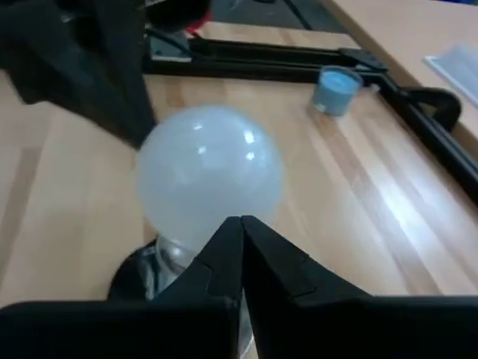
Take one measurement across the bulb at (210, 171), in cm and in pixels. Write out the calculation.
Real size ~ 5.8 cm
Edges: (142, 202), (273, 144)
Apparent size = sqrt((273 - 142)**2 + (202 - 144)**2) = 143 px
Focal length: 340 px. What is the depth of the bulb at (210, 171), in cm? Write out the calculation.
Depth = focal length * real size / apparent size = 340 * 5.8 / 143 = 13.8 cm
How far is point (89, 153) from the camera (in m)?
0.312
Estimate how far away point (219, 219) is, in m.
0.130
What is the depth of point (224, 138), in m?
0.131
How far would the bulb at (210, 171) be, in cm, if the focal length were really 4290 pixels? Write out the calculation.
Depth = focal length * real size / apparent size = 4290 * 5.8 / 143 = 174.0 cm
